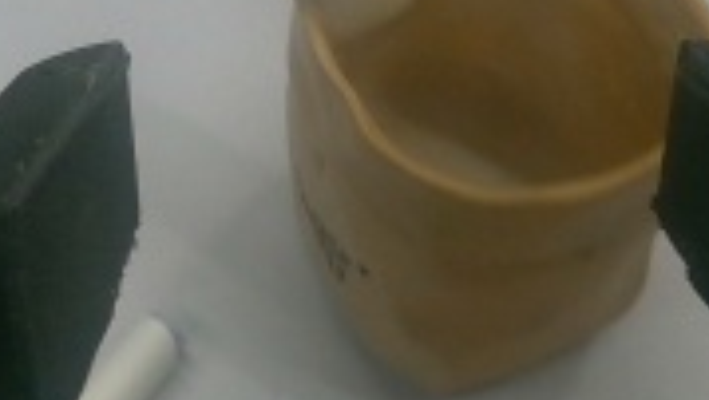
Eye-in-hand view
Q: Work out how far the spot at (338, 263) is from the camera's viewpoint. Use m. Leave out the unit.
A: 0.169
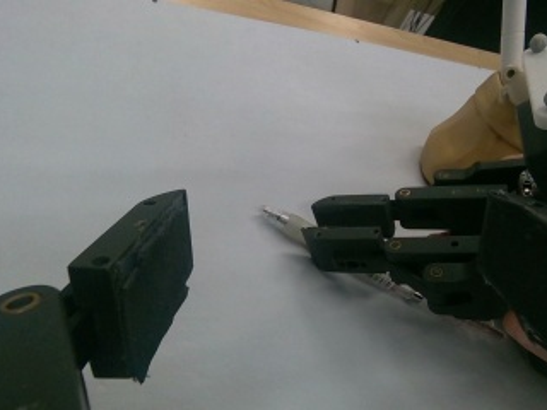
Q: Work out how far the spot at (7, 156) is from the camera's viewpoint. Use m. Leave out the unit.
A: 0.173
